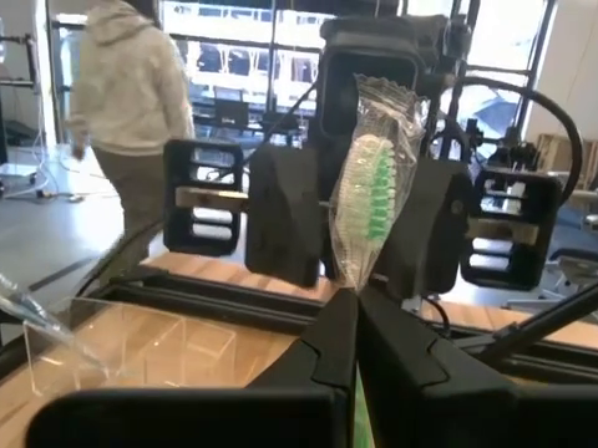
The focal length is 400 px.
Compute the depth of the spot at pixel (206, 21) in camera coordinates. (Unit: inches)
160.8
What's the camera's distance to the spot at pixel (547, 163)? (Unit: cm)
381.9
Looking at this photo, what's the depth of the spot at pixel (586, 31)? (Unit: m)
3.473
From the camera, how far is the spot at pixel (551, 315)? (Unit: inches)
17.7
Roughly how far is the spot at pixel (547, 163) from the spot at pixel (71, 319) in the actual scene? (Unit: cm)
438.9
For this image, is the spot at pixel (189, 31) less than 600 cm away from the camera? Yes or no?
yes
